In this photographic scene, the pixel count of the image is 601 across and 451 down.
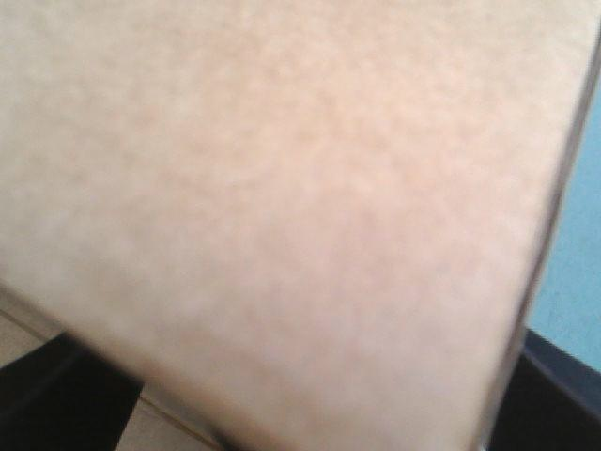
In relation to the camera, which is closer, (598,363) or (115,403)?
(115,403)

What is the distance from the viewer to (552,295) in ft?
0.76

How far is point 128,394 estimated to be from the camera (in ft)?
0.35

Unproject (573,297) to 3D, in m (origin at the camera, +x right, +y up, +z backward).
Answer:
(0.135, -0.046, -0.231)

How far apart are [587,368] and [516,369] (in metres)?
0.01

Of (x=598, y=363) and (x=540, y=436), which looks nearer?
(x=540, y=436)

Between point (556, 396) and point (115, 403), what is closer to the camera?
point (556, 396)

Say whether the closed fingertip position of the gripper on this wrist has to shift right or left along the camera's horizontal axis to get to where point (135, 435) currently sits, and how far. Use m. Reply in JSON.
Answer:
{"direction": "left", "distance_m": 0.073}

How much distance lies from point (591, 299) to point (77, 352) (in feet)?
0.77

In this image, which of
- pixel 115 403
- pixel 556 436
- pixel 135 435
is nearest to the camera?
pixel 556 436

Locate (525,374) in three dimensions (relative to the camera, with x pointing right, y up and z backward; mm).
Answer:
(42, -32, -87)

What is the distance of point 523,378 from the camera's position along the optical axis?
8.8 centimetres

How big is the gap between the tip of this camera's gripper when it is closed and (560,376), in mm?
60

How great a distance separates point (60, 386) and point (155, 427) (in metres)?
0.15

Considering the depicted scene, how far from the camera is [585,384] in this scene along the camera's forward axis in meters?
0.08

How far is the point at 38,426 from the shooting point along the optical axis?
2.75 inches

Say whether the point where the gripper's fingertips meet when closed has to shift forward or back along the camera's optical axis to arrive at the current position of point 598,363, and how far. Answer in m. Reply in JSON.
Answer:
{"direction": "forward", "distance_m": 0.093}

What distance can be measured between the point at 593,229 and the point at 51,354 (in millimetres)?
260

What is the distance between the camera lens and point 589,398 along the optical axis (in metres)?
0.07

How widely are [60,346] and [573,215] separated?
255mm

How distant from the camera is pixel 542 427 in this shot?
8.1 centimetres

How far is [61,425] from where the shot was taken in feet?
0.25

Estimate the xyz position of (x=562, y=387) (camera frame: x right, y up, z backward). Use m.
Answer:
(0.044, -0.031, -0.078)

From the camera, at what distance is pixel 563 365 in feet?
0.28

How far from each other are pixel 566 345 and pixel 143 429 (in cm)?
19.7

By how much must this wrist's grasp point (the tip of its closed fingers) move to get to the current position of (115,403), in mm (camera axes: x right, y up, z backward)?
(-40, -10, 24)

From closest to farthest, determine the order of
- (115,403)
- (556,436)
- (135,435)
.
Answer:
(556,436) → (115,403) → (135,435)
